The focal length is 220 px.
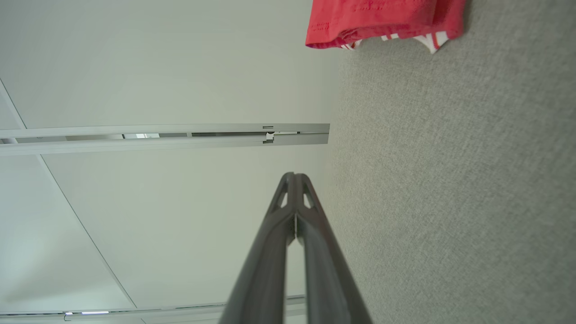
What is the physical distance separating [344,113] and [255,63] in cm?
36.5

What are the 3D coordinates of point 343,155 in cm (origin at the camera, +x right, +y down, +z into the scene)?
(8.5, -0.7, 32.9)

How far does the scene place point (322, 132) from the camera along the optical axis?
2.378 ft

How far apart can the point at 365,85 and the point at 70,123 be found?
77.0 cm

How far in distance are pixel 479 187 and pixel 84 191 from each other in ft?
3.073

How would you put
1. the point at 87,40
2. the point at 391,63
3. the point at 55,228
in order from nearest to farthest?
the point at 391,63 → the point at 87,40 → the point at 55,228

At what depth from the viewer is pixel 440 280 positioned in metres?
0.157

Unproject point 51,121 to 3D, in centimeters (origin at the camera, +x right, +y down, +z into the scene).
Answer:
(-64.8, -10.6, 58.4)

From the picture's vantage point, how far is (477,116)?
0.126 metres

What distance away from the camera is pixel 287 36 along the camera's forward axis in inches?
22.33

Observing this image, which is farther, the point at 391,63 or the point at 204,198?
the point at 204,198

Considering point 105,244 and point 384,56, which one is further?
point 105,244

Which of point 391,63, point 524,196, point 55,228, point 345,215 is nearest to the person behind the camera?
point 524,196

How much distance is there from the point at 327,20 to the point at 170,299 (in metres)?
1.260

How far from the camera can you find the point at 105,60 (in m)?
0.532

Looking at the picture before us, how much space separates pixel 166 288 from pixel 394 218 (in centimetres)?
111.5

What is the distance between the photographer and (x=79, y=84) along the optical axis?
551 mm

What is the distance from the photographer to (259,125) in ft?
2.212

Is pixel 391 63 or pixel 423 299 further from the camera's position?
pixel 391 63

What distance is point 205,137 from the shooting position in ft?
2.128

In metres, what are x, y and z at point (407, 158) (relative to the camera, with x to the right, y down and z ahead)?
(0.103, -0.001, 0.186)

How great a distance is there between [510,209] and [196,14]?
0.639 metres

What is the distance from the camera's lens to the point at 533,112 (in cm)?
9.8
